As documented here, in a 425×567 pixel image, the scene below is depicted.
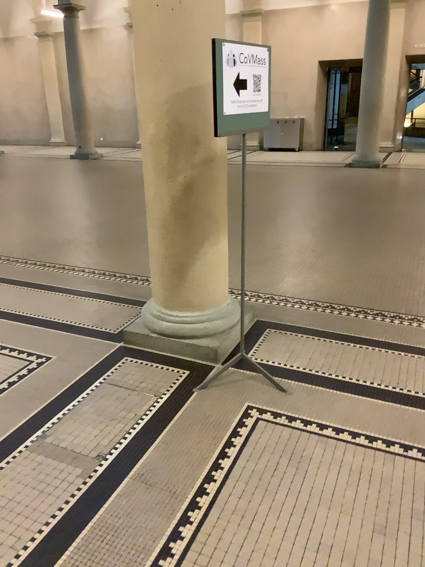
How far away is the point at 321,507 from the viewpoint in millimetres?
1926

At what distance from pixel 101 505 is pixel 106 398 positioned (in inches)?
30.3

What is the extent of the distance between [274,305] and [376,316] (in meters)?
0.79

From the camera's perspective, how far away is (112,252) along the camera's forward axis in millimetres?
4996

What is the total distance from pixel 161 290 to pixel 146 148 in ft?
3.02

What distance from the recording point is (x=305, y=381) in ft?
9.12

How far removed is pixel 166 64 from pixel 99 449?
206 cm

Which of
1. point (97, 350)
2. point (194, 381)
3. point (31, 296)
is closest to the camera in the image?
point (194, 381)

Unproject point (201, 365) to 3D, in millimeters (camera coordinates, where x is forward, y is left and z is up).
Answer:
(2969, 64, -557)

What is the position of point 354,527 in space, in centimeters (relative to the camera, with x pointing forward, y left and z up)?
(184, -56, -98)

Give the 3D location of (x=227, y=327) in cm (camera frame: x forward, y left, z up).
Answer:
(318, -11, -34)

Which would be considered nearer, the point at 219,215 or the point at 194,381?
the point at 194,381

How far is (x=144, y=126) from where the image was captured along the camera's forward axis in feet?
9.00

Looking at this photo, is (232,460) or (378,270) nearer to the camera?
(232,460)

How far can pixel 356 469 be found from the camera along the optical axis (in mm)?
2113

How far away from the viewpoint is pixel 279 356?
10.1 feet

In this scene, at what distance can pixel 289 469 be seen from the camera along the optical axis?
6.97 ft

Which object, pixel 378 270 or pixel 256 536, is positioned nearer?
pixel 256 536

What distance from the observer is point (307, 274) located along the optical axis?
4465mm

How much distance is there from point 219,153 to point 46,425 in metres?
1.82

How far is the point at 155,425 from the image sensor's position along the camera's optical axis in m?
2.43

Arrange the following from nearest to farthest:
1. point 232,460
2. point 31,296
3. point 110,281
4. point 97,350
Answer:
point 232,460 → point 97,350 → point 31,296 → point 110,281

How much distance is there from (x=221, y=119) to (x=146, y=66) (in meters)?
0.78
